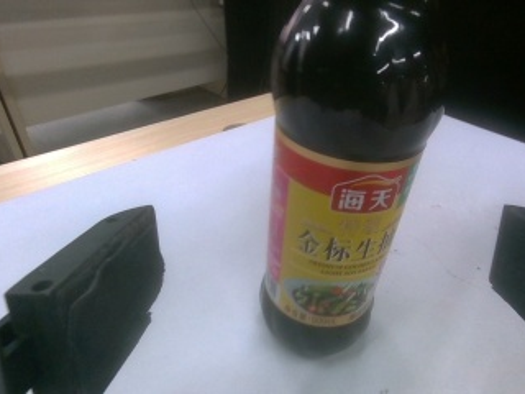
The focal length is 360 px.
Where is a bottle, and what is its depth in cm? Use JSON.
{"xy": [358, 61], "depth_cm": 10.7}
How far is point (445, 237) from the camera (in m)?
0.299
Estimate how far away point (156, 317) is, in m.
0.214
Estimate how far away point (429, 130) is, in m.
0.127
